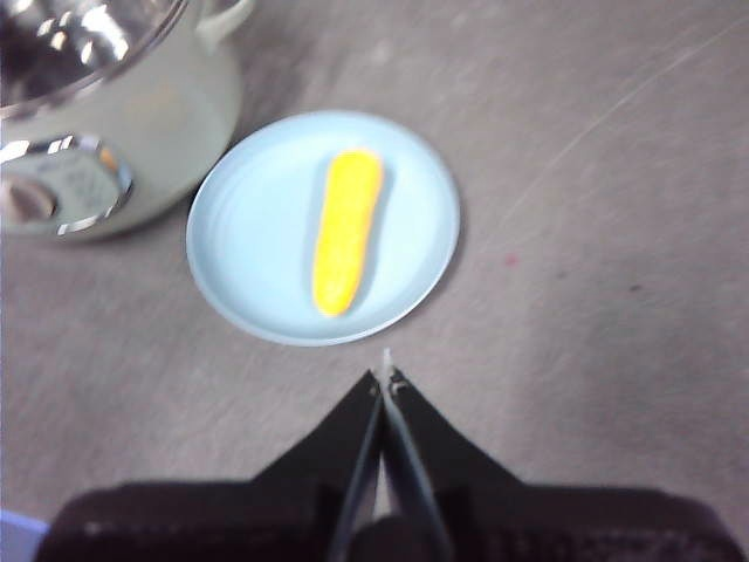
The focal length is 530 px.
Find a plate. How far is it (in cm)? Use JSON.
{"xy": [253, 223], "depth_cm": 41.8}
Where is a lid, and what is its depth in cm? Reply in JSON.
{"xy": [61, 46], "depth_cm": 43.9}
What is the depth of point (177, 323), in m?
0.38
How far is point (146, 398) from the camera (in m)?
0.36
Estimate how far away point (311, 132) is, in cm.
44.2
